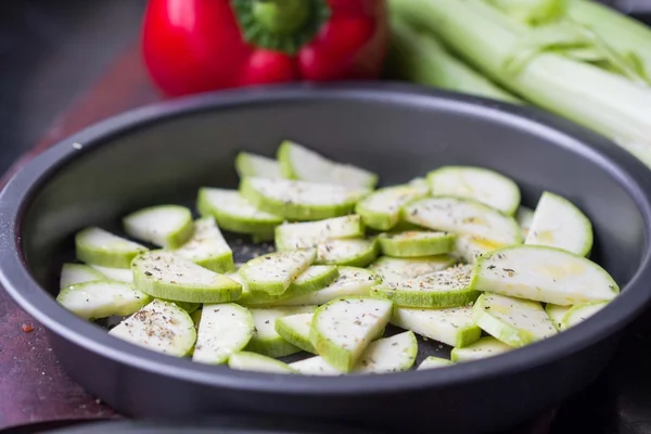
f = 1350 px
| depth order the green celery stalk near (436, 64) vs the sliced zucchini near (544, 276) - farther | The green celery stalk. |
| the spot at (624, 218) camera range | 57.4 cm. |
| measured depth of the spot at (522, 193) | 63.2 cm. |
